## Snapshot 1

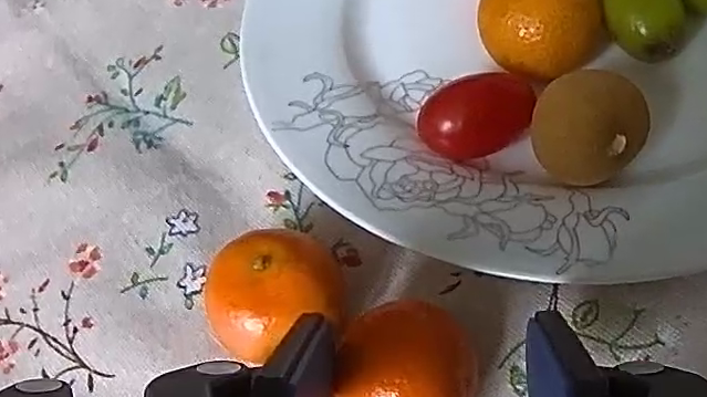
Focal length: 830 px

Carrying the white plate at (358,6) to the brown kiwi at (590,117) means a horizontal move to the right in the frame.
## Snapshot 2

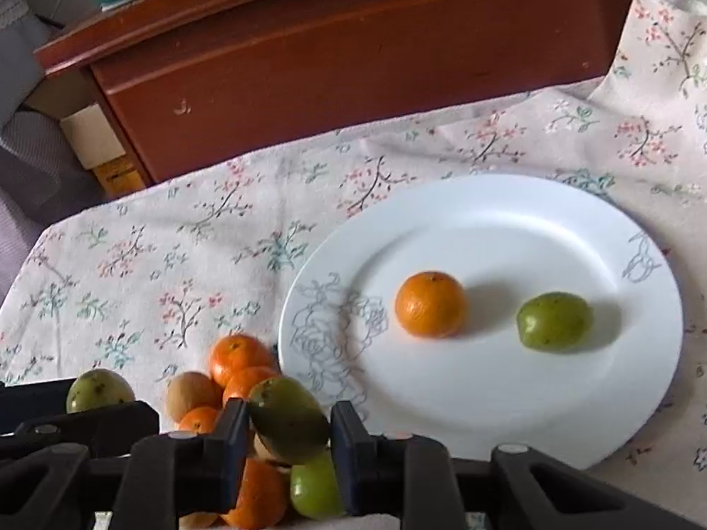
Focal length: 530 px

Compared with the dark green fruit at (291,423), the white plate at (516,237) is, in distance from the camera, farther.
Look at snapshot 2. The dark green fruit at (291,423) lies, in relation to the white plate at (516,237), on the left side of it in the image.
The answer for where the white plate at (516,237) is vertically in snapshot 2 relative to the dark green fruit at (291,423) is up.
